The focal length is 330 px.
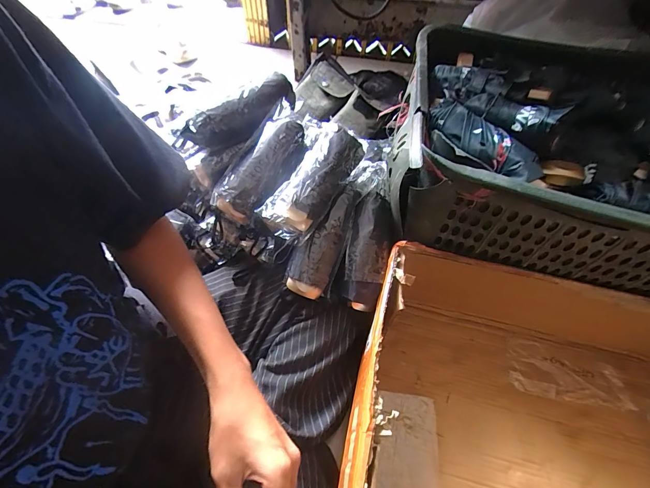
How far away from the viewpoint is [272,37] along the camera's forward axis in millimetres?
1177

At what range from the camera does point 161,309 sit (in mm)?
339

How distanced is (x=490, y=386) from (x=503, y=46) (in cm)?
56.9

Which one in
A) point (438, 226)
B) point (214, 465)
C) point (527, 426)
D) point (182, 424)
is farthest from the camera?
point (527, 426)

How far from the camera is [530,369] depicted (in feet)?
1.83

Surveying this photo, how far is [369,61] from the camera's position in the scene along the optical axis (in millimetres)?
1193

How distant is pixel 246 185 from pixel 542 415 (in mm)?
576

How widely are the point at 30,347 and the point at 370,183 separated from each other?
431 mm

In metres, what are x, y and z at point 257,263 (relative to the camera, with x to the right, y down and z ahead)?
(-0.105, 0.030, 0.513)

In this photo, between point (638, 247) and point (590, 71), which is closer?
point (638, 247)

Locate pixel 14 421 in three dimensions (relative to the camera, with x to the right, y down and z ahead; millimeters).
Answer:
(-190, 109, 201)

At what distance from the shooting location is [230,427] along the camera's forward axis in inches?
10.91

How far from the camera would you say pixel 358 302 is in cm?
45.2

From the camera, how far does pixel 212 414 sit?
0.932 ft

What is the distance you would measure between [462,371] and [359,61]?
3.627ft

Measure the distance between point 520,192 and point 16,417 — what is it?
46.9 centimetres

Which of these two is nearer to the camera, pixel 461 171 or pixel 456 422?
pixel 461 171

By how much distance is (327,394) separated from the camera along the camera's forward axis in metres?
0.45

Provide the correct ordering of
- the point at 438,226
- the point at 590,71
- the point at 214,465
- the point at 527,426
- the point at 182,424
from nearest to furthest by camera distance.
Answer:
the point at 214,465, the point at 182,424, the point at 438,226, the point at 527,426, the point at 590,71

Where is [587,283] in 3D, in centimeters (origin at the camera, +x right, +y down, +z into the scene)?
(36.2, 5.4, 45.4)

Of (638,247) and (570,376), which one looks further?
(570,376)

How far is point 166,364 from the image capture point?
1.226ft

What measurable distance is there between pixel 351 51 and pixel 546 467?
125.4cm
